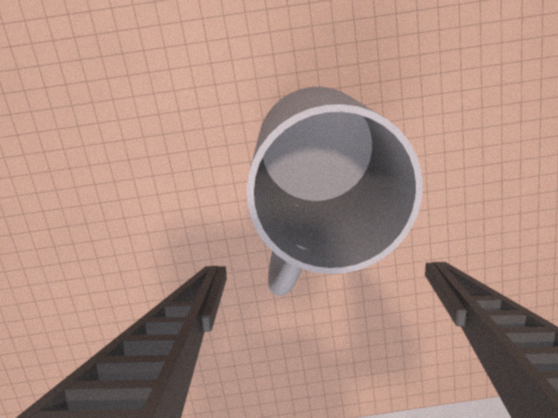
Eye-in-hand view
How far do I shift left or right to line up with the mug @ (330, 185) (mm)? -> 15 mm right
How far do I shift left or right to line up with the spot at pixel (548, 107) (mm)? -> 161 mm right
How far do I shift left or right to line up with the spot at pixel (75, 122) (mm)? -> 149 mm left
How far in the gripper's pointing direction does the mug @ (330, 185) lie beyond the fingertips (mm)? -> around 174 mm
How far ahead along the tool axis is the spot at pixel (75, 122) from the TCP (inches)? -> around 6.9 in
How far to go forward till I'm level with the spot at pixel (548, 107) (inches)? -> around 7.1 in
